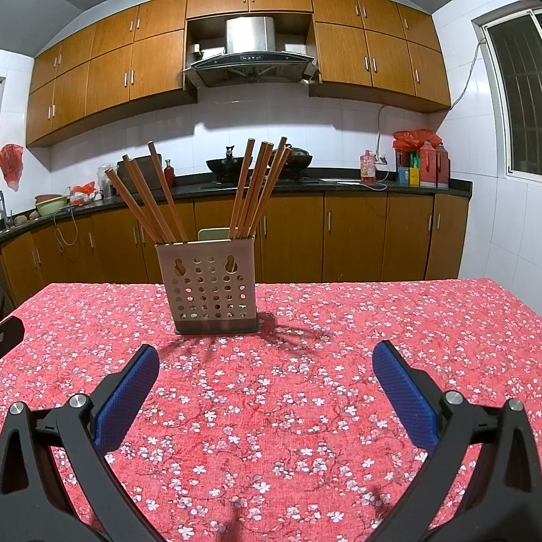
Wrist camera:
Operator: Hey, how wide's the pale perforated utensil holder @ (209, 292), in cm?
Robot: approximately 12.7 cm
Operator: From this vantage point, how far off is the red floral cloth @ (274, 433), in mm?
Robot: approximately 212 mm
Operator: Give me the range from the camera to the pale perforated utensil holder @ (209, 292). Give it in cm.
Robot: approximately 34.9 cm
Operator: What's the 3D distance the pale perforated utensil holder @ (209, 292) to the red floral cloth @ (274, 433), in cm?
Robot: approximately 20.6 cm
